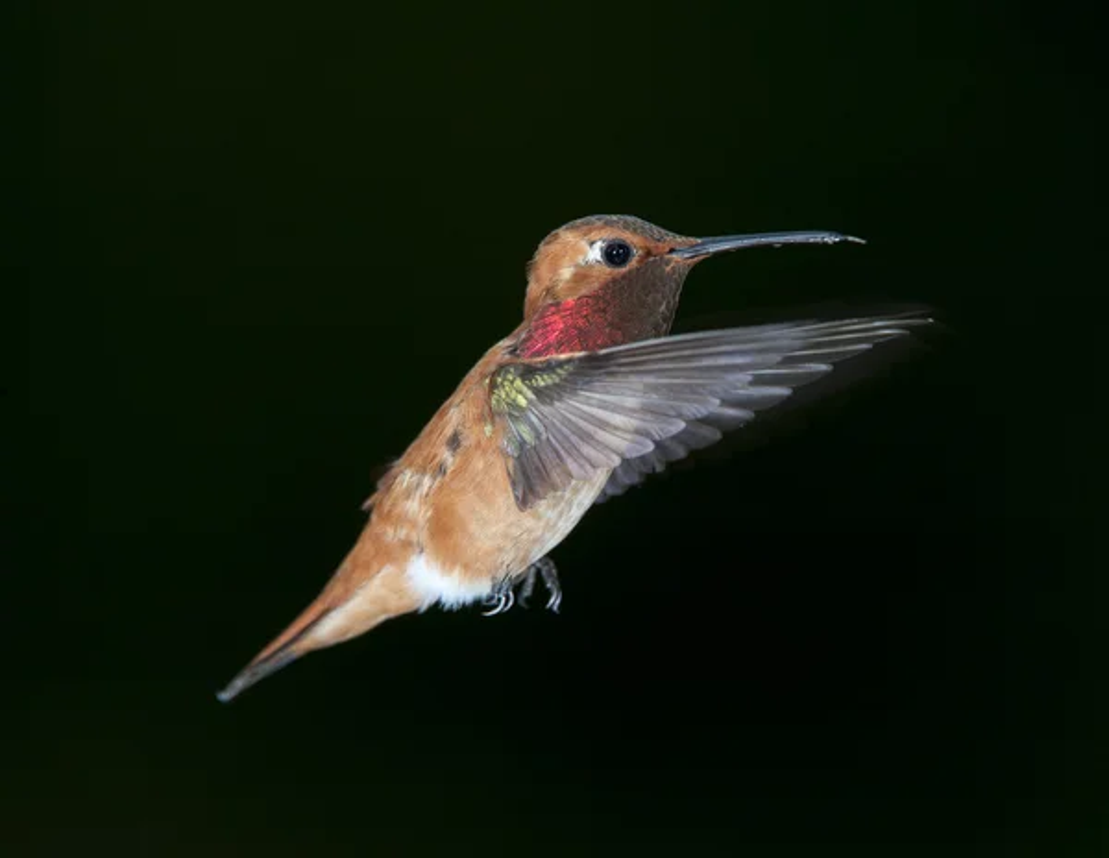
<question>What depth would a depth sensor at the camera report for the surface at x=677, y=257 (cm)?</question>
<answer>approximately 16.9 cm</answer>
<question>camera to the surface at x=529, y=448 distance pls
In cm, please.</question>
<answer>approximately 16.9 cm</answer>
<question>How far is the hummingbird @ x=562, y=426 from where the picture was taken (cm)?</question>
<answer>approximately 16.6 cm</answer>
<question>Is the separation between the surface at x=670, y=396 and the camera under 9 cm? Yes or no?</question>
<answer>no</answer>
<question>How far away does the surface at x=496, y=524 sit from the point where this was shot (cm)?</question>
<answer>approximately 17.9 cm</answer>
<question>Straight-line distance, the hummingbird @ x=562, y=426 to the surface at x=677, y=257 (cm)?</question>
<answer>approximately 1.9 cm</answer>
